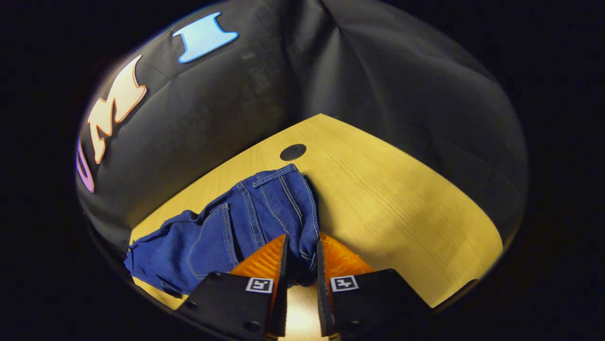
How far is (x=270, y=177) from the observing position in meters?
0.200

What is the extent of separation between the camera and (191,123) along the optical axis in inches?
12.71

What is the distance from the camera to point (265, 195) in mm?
182

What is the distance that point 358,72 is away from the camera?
38.2cm

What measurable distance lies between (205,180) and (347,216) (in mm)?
394

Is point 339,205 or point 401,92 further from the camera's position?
point 401,92

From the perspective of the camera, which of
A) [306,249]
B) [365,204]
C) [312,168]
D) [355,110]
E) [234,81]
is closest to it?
[306,249]

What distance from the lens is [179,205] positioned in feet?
1.067

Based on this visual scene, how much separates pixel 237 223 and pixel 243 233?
21 mm

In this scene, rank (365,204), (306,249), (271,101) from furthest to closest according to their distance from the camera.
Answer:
1. (271,101)
2. (365,204)
3. (306,249)

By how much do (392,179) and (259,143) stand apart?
0.361 metres

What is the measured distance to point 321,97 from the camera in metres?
0.436

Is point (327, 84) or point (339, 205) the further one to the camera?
point (327, 84)

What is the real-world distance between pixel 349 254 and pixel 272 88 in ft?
1.507

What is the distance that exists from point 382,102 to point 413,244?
50.1 cm

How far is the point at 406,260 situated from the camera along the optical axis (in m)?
0.099

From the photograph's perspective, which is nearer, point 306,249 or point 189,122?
point 306,249

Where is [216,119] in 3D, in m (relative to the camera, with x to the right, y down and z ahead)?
(-0.246, -0.175, 0.353)

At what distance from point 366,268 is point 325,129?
1.113ft

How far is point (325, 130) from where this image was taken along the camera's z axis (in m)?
0.346

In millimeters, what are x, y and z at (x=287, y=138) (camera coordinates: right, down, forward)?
(-39, -105, 376)

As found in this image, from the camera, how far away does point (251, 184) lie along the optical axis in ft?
0.676

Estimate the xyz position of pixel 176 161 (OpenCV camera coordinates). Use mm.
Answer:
(-407, -47, 358)
